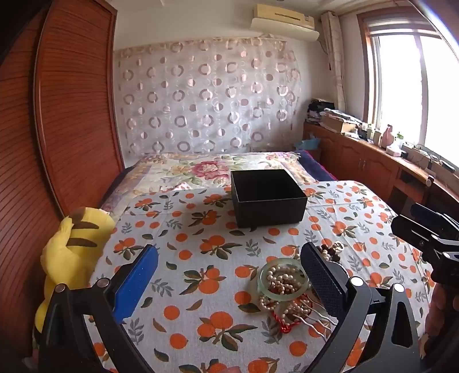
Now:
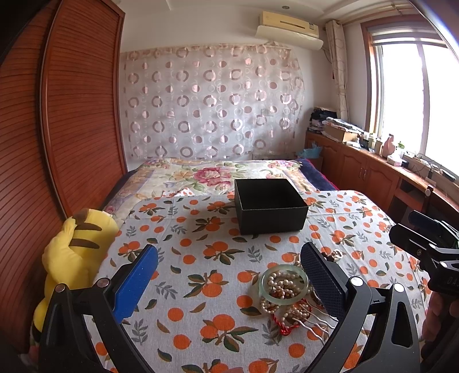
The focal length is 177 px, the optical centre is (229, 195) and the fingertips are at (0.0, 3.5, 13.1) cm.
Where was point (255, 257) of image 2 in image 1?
[253, 251]
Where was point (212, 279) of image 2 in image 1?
[209, 274]
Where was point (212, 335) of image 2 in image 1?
[209, 334]
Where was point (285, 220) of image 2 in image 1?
[283, 212]
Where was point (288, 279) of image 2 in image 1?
[288, 273]
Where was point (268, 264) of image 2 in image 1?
[267, 257]
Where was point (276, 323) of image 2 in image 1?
[276, 320]
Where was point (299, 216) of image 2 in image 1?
[298, 207]
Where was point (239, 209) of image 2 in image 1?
[236, 201]
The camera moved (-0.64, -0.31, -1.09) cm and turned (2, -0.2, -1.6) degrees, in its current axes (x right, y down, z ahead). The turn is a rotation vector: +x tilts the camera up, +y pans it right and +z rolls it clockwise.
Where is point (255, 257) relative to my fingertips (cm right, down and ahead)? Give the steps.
In image 1: (253, 251)
Lens distortion: small
Without the rotation = (253, 251) rotated by (-2, 0.2, 1.6) degrees = (252, 259)
Disparity in x = 252 - 255 = -3 px, too small to triangulate
Depth: about 27.5 cm
Right of the camera: about 4.2 cm
Down from the camera: about 10.2 cm
Offset = (right, down, depth) - fingertips = (4.2, 10.2, 27.5) - (0.0, 3.5, 13.1) = (4.2, 6.7, 14.4) cm
Would the fingertips close on that exact spot? no
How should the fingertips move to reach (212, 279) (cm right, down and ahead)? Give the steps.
In image 1: (209, 274)
Lens distortion: small
Without the rotation = (209, 274) rotated by (-2, 0.2, 1.6) degrees = (207, 281)
Disparity in x = 207 - 212 = -5 px, too small to triangulate
Depth: about 23.8 cm
Right of the camera: about -2.5 cm
Down from the camera: about 12.3 cm
Offset = (right, down, depth) - fingertips = (-2.5, 12.3, 23.8) - (0.0, 3.5, 13.1) = (-2.5, 8.8, 10.7) cm
Would the fingertips close on that exact spot? no
